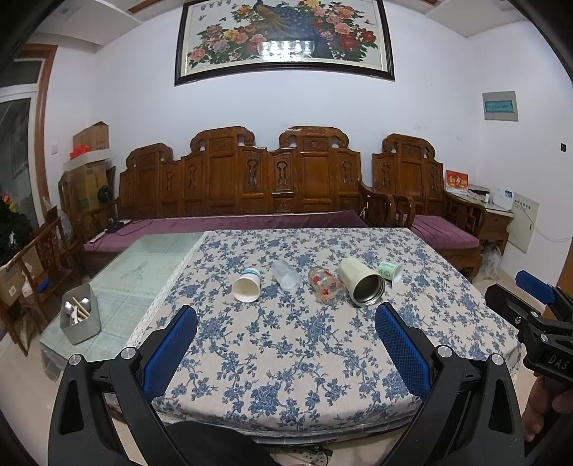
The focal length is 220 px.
1. which one is more distant the spot at pixel x=236, y=429 or the spot at pixel x=368, y=164
the spot at pixel x=368, y=164
2. How far off is the spot at pixel x=311, y=221 from whoever took this picture in meters?
around 1.41 meters
3. Quick one: depth of the spot at pixel x=144, y=103 in meters?
around 1.37 meters
4. what depth is the spot at pixel x=326, y=389 at
In meters, please.
around 0.31 meters
5. please estimate depth for the spot at pixel x=449, y=141
In meters, please.
around 1.44 meters
6. Roughly how far is the spot at pixel x=449, y=141 from the spot at pixel x=236, y=429 in the actual scene in meters?
around 2.32 meters
7. What depth would a depth sensor at the camera report for the spot at pixel x=360, y=193 in meters?
around 1.56 meters
